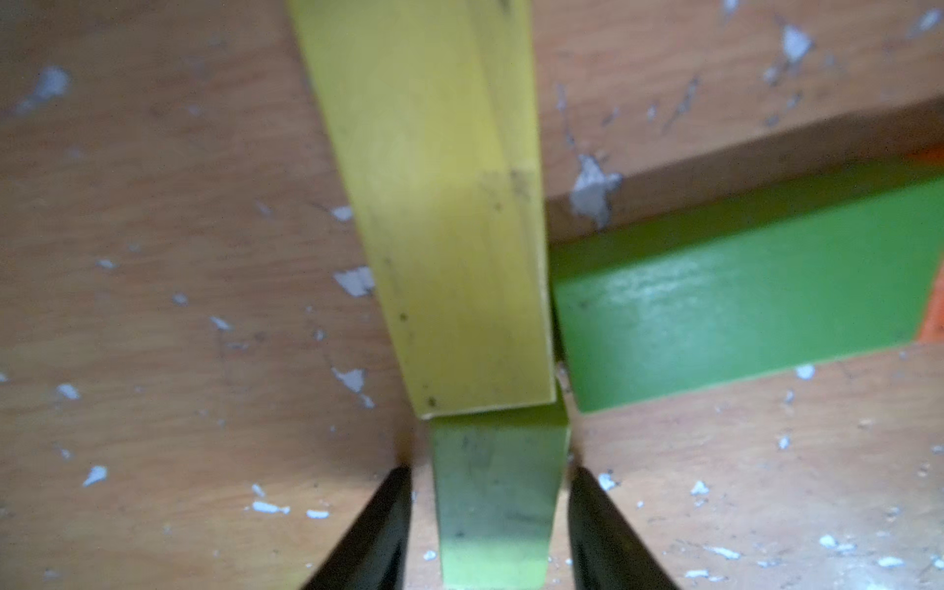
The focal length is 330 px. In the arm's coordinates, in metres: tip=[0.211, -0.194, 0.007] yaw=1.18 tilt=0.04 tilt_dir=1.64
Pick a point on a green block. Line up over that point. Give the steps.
Green block: at (493, 488)
Where the gripper would land: (483, 485)
Error right in the picture ≈ 0.002 m
Error up in the picture ≈ 0.021 m
Picture right, in the arm's axes = (cos(yaw), sin(yaw)) = (cos(1.18), sin(1.18)) = (0.381, 0.925)
Picture up, in the arm's axes = (-sin(yaw), cos(yaw)) = (-0.925, 0.381)
Move = error right · picture right + error up · picture up = 0.002 · (0.381, 0.925) + 0.021 · (-0.925, 0.381) = (-0.019, 0.010) m
New position = tip + move = (0.211, -0.194) + (-0.019, 0.010) = (0.192, -0.184) m
Length of the move = √((-0.019)² + 0.010²) = 0.021 m
Lined up already (within 0.02 m)? 0.021 ≥ 0.02, so no
